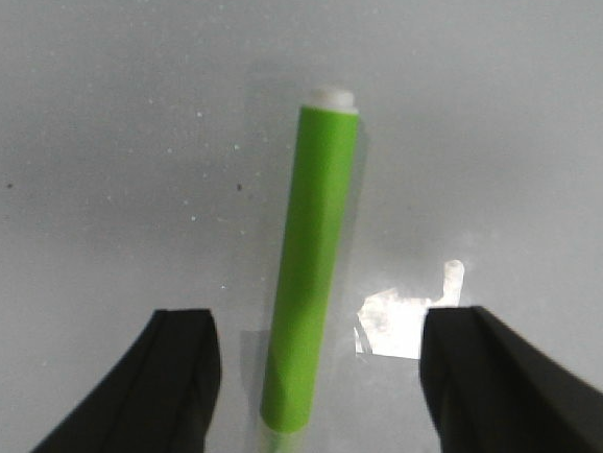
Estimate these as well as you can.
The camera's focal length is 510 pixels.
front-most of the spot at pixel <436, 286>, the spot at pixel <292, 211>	the spot at pixel <292, 211>
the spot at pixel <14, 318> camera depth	16.1 cm
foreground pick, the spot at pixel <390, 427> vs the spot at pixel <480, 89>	the spot at pixel <480, 89>
